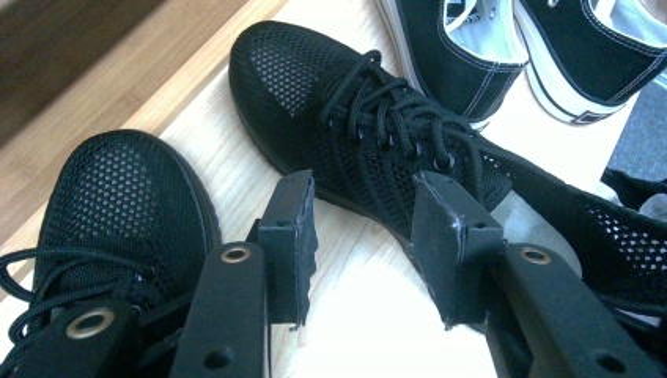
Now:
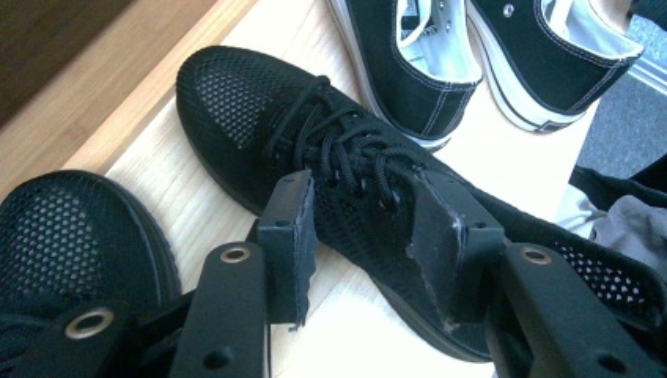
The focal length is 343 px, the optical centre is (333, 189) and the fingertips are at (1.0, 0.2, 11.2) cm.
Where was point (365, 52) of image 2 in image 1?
[409, 35]
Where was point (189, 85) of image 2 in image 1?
[245, 56]
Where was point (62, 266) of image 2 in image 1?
[126, 214]
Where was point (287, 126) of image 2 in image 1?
[341, 96]
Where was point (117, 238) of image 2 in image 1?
[172, 194]
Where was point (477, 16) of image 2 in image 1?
[519, 7]
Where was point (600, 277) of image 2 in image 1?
[644, 249]
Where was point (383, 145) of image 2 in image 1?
[433, 116]
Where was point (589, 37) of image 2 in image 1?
[634, 29]
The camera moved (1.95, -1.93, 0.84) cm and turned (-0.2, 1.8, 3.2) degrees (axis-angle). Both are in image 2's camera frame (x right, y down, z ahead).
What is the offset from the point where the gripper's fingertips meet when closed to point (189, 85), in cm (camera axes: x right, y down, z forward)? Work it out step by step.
Match in image 1: (245, 56)
Lens distortion: small
Without the rotation = (245, 56) rotated by (0.2, -1.8, -3.2) degrees = (226, 59)
Disparity in x = 226 - 189 = 37 px
Pixels from centre = 226 - 333 = -107 px
Depth = (focal length * move right - pixels from centre * move ahead) / disparity = (343 * 1.95 - (-107) * 0.84) / 37 = (668.85 - (-89.88)) / 37 = 758.73 / 37 = 20.5 cm
Right of the camera = (x - centre x) * depth / focal length = (189 - 333) * 20.5 / 343 = -8.6 cm
Down from the camera = (y - centre y) * depth / focal length = (85 - 189) * 20.5 / 343 = -6.2 cm
From the fingertips = (right, down, depth) - fingertips = (-8.6, -6.2, 20.5) - (1.0, 0.2, 11.2) = (-9.6, -6.4, 9.3) cm
Between the fingers? no
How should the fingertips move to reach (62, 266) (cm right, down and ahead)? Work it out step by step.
Match in image 1: (126, 214)
Lens distortion: small
Without the rotation = (126, 214) rotated by (0.2, -1.8, -3.2) degrees = (113, 225)
Disparity in x = 113 - 62 = 51 px
Pixels from centre = 113 - 333 = -220 px
Depth = (focal length * move right - pixels from centre * move ahead) / disparity = (343 * 1.95 - (-220) * 0.84) / 51 = (668.85 - (-184.8)) / 51 = 853.65 / 51 = 16.7 cm
Right of the camera ~ -13.4 cm
Down from the camera ~ 3.8 cm
From the fingertips = (right, down, depth) - fingertips = (-13.4, 3.8, 16.7) - (1.0, 0.2, 11.2) = (-14.4, 3.6, 5.5) cm
Between the fingers? no
